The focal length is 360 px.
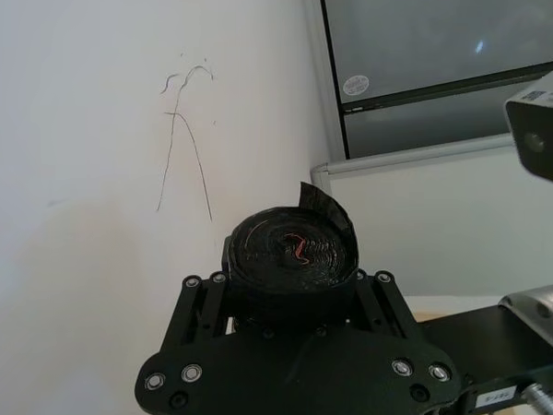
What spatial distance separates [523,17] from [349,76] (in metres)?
0.524

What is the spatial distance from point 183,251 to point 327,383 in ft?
0.706

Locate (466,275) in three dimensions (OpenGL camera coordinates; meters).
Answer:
(0.440, -0.156, -0.833)

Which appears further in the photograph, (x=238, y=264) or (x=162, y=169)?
(x=162, y=169)

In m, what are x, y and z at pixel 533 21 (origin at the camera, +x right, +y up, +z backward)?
(0.763, 0.552, -1.075)

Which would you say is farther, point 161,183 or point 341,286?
point 161,183

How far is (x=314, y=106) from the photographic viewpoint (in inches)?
37.71

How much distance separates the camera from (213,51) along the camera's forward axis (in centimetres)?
36.4

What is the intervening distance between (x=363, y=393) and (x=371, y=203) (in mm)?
742

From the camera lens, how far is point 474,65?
1.140m

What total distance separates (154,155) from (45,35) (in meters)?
0.100

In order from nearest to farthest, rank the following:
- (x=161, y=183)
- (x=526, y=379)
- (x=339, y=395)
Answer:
1. (x=339, y=395)
2. (x=526, y=379)
3. (x=161, y=183)

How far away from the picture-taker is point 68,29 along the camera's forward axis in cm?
19.2

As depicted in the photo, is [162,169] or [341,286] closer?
[341,286]

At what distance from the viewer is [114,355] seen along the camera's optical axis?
0.710 feet

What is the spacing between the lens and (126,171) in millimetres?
232

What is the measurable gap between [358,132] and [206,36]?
98.6 cm

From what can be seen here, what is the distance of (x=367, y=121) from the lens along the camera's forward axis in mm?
1251

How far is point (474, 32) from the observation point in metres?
1.103

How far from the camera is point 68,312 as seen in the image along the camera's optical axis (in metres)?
0.186

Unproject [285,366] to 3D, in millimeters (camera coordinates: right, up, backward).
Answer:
(3, -47, -107)

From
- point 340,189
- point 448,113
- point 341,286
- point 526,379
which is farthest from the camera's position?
point 448,113

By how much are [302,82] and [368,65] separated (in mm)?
464
